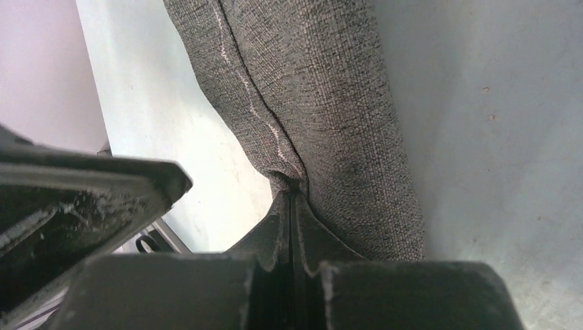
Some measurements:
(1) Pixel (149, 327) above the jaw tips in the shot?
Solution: no
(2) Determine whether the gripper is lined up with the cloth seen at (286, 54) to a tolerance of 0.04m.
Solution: no
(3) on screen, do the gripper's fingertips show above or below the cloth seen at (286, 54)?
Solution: below
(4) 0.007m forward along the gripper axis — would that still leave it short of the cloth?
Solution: yes
